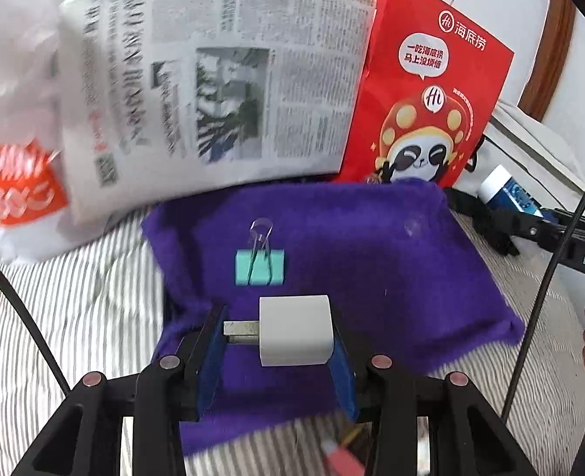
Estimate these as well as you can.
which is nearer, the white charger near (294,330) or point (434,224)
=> white charger near (294,330)
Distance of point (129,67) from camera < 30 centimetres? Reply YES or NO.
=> YES
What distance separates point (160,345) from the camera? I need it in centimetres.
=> 14.5
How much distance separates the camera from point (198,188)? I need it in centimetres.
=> 20.9
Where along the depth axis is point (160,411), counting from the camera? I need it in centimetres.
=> 5.1
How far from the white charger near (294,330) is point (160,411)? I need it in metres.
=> 0.056
